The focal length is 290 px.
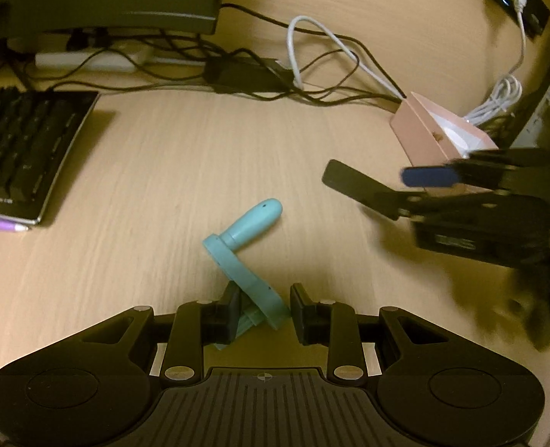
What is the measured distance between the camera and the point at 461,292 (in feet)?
0.756

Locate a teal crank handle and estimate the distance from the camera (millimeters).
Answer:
(252, 223), 185 millimeters

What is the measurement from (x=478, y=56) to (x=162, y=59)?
52.5cm

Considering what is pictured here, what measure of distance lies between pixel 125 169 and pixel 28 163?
8.4cm

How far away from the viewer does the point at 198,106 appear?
0.290m

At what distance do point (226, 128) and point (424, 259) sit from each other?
231mm

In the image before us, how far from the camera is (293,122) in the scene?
32.1cm

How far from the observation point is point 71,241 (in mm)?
157

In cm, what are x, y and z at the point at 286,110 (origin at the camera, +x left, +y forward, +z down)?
(-1.5, 33.5, -13.8)

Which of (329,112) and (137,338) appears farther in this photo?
(329,112)

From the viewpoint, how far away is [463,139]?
0.411m

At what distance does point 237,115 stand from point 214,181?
0.111 meters

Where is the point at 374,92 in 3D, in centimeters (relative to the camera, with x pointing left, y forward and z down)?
(-16.8, 42.7, -21.8)

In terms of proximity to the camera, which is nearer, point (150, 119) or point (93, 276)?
point (93, 276)

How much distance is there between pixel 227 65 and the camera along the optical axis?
1.028 feet

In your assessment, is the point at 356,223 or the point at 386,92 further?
the point at 386,92

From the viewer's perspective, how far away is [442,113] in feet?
1.254

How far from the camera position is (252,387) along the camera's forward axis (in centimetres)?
5.7

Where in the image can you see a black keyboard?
(13, 151)
